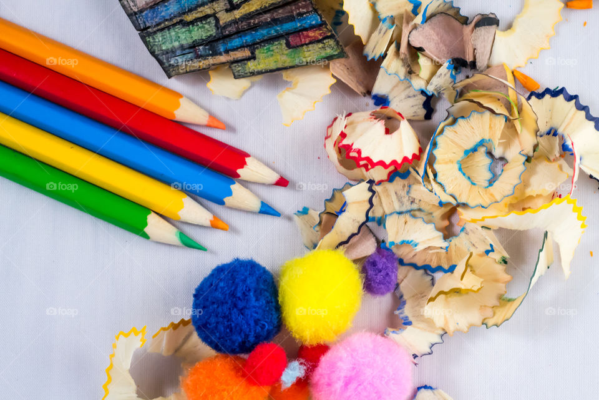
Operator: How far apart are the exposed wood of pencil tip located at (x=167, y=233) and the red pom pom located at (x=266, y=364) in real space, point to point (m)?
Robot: approx 0.045 m
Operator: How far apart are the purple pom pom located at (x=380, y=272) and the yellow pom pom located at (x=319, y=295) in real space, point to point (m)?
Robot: approx 0.020 m
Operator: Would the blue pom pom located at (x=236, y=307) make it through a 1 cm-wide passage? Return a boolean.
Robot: False
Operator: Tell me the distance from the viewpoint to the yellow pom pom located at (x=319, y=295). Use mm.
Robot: Approximately 181 mm.
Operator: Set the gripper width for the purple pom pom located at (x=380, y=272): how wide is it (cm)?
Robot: I'd say 0.9 cm.
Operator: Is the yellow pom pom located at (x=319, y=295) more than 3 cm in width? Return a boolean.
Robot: False
